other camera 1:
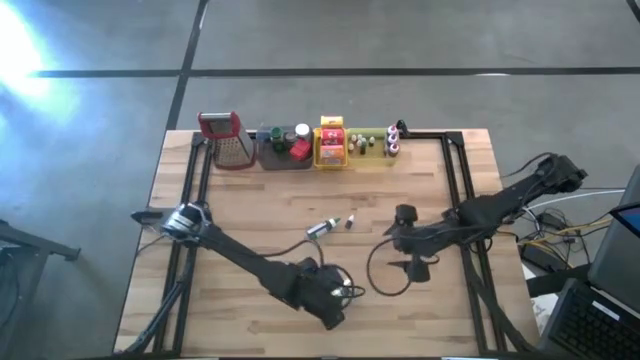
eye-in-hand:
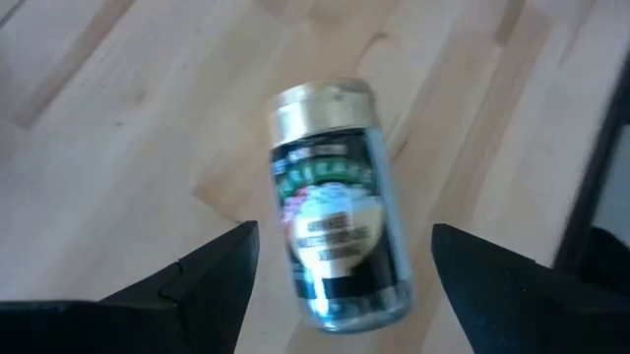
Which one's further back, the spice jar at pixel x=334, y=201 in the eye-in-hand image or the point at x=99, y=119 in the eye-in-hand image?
the point at x=99, y=119 in the eye-in-hand image
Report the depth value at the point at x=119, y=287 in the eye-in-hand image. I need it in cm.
around 16.6 centimetres
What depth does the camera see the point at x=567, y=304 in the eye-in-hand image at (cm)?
around 5.7 centimetres
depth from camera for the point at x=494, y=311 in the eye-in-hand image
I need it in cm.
around 7.5 centimetres
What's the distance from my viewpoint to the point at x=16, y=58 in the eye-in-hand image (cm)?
around 17.0 centimetres
